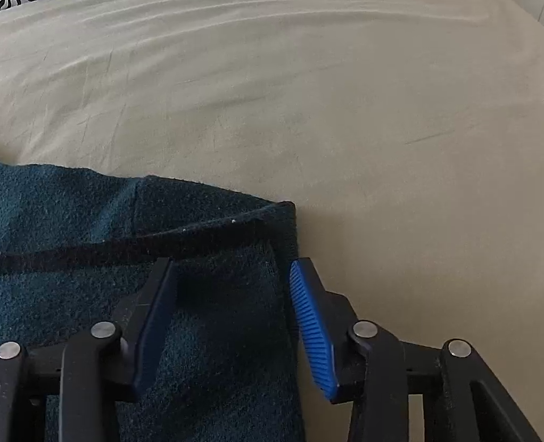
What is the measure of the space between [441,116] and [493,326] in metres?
0.16

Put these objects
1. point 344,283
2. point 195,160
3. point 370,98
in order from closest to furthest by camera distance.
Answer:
point 344,283, point 195,160, point 370,98

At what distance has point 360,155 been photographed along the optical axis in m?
0.20

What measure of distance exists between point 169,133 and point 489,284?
214 millimetres

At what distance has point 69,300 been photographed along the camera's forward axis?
0.13m

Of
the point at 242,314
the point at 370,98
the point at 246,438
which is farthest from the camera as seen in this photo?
the point at 370,98

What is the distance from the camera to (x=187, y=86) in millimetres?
219

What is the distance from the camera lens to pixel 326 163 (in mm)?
191

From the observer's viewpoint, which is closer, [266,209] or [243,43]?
[266,209]

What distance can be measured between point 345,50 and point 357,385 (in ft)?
0.87

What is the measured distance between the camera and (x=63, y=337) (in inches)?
4.57

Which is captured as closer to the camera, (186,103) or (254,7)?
(186,103)

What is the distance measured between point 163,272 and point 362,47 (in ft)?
0.85

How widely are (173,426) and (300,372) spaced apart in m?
0.06

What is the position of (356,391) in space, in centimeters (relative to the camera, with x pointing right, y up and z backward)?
(2.1, -4.0, -6.9)

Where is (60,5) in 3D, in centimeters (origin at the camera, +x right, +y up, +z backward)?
(-29.0, 29.7, -31.9)

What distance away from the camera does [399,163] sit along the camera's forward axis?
196 millimetres

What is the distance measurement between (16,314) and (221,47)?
24.4 cm

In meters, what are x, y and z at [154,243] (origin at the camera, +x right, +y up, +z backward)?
(-0.052, -0.011, -0.141)

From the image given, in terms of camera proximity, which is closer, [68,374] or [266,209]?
[68,374]

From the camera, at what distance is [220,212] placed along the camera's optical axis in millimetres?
161

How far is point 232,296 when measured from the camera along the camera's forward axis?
13.4 centimetres

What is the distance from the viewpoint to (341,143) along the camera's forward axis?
0.20 m
